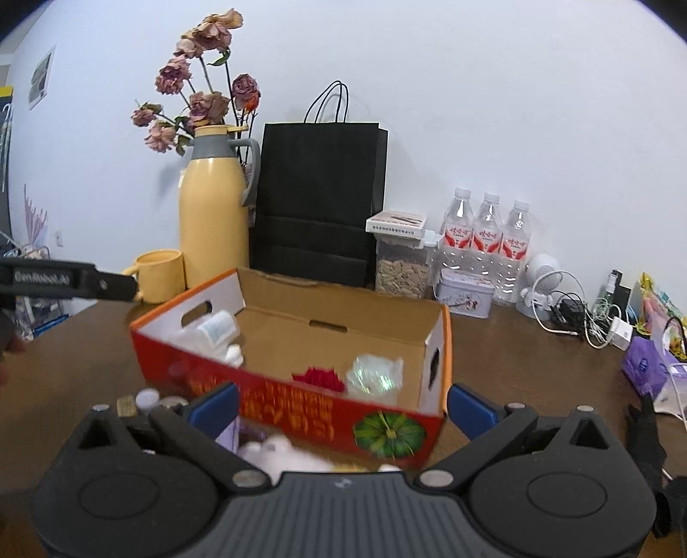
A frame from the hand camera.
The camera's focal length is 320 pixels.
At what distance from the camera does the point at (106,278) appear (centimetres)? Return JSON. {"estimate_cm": 16.3}
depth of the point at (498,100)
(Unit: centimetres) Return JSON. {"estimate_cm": 49.6}
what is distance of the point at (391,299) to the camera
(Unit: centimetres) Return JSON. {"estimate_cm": 43.2}
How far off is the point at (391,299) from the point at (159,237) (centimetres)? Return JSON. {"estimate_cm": 82.9}
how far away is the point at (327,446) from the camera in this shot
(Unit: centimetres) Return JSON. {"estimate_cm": 26.5}
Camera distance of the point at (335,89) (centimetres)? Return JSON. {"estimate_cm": 58.4}
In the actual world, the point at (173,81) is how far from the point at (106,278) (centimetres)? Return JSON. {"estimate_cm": 61.1}
